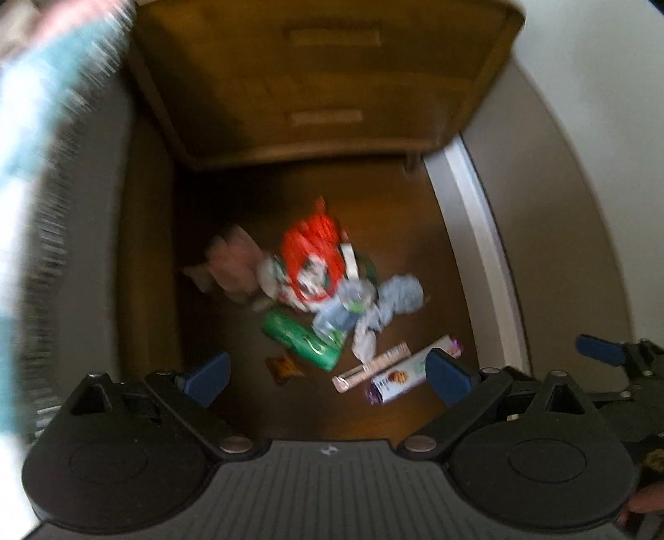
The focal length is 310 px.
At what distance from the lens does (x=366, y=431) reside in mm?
492

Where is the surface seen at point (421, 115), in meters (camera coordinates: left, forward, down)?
(-0.142, 0.439, -0.244)

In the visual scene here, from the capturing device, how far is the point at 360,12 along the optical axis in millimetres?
245

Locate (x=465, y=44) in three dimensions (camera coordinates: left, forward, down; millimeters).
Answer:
(-166, 290, -283)

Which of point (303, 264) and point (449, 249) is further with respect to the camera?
point (449, 249)

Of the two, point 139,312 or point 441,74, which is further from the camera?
point 441,74

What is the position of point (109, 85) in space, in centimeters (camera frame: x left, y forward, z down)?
(21.1, 20.3, -18.0)

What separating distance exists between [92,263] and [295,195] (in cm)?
41.3

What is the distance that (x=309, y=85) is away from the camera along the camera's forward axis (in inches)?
13.71

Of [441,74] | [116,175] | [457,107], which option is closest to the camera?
[116,175]

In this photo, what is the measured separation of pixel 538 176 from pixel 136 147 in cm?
53.9

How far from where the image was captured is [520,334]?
1.518 ft

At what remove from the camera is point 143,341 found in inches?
11.24

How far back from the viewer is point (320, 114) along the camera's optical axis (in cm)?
40.8

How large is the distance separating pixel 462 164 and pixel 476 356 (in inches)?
14.69

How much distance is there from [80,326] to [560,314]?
0.565 meters

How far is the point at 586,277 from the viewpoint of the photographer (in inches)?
12.32

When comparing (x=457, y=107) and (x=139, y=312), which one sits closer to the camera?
(x=139, y=312)

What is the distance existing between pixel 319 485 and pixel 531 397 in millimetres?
73

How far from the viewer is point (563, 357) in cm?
36.7

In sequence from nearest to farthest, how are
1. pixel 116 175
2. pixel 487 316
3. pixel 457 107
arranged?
1. pixel 116 175
2. pixel 457 107
3. pixel 487 316

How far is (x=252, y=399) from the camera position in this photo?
0.492 m

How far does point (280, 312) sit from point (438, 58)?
451 mm
